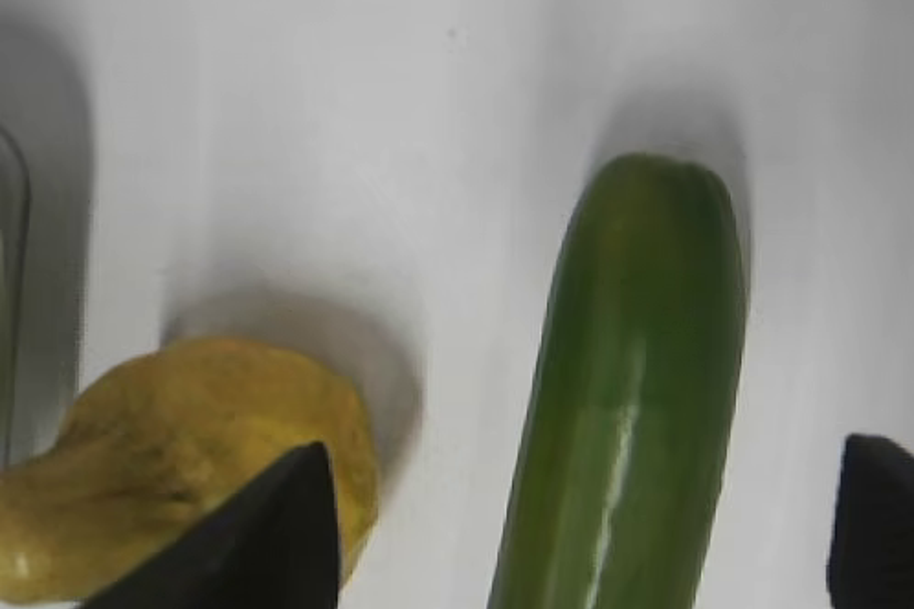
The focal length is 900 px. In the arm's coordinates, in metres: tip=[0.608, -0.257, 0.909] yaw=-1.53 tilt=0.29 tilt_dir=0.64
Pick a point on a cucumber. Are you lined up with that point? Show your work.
Cucumber: at (621, 457)
Spot straight below the gripper: (630, 378)
Offset right in the image ~ -0.002 m
Offset up in the image ~ -0.017 m
Image right, in the arm's axes = (cos(yaw), sin(yaw)) = (cos(-1.53), sin(-1.53)) = (0.041, -0.999)
Image up, in the arm's axes = (-sin(yaw), cos(yaw)) = (0.999, 0.041)
Move = offset right * image right + offset up * image up = -0.002 * (0.041, -0.999) + (-0.017) * (0.999, 0.041) = (-0.017, 0.001) m
Goal = tip + move = (0.608, -0.257) + (-0.017, 0.001) = (0.591, -0.256) m
Length of the move = sqrt((-0.017)**2 + 0.001**2) = 0.017 m
Lined up (within 0.02 m)? 0.017 < 0.02, so yes
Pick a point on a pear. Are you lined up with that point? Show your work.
Pear: at (186, 420)
Spot straight below the gripper: (630, 378)
Offset right in the image ~ -0.095 m
Offset up in the image ~ -0.011 m
Image right, in the arm's axes = (cos(yaw), sin(yaw)) = (cos(-1.53), sin(-1.53)) = (0.041, -0.999)
Image up, in the arm's axes = (-sin(yaw), cos(yaw)) = (0.999, 0.041)
Move = offset right * image right + offset up * image up = -0.095 * (0.041, -0.999) + (-0.011) * (0.999, 0.041) = (-0.015, 0.094) m
Goal = tip + move = (0.608, -0.257) + (-0.015, 0.094) = (0.593, -0.163) m
Length of the move = sqrt((-0.015)**2 + 0.094**2) = 0.095 m
Lined up (within 0.02 m)? 0.095 >= 0.02, so no
